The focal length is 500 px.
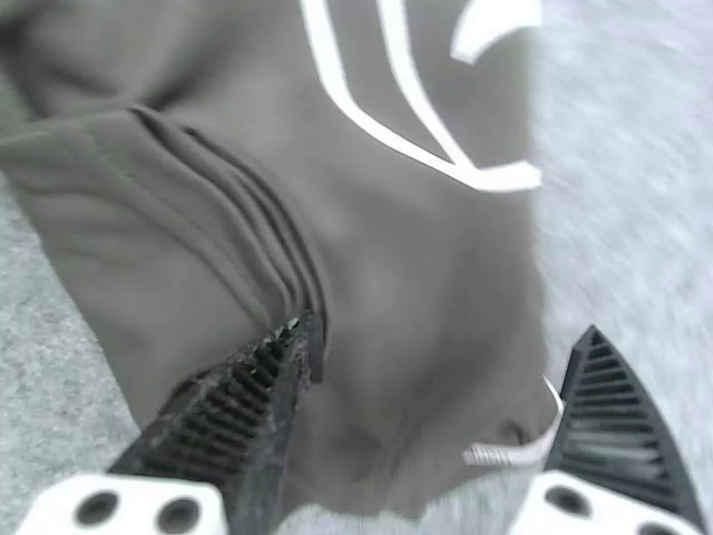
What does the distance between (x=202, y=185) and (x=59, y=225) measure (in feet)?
0.140

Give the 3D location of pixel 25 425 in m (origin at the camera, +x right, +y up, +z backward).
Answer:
(-0.105, -0.053, -0.164)

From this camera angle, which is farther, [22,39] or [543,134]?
[543,134]

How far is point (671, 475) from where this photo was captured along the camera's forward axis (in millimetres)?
77

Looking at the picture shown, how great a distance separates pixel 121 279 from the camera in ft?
0.486

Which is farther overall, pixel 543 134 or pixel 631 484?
pixel 543 134

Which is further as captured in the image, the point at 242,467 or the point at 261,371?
the point at 261,371

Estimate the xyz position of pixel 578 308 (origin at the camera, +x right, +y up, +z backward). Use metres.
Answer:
(0.083, -0.017, -0.184)

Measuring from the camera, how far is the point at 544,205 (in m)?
0.168

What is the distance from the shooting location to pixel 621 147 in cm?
16.6

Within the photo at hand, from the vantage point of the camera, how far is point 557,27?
0.150 metres

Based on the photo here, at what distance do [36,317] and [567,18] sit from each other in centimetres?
18.2

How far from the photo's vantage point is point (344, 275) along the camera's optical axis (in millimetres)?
143

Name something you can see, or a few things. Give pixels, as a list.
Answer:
- small white label [501,453]

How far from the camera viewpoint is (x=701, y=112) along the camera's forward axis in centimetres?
16.7

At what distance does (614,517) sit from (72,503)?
0.075m

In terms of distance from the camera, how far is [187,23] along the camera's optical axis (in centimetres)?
13.1

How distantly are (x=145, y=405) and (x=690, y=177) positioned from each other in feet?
0.641
